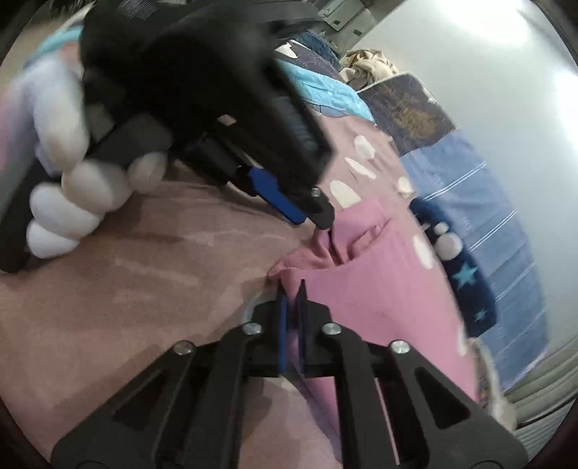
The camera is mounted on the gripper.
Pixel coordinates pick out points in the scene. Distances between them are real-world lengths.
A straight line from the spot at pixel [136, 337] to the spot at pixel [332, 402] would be 4.1 inches long.
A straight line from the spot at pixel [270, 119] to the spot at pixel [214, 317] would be 3.5 inches long.
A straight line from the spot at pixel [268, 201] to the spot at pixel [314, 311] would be 3.3 inches long.
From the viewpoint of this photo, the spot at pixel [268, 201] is 6.0 inches away.
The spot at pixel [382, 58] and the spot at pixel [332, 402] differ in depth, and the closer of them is the spot at pixel [332, 402].
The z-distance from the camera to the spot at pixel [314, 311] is 3.7 inches.
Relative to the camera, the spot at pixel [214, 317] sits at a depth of 3.8 inches.
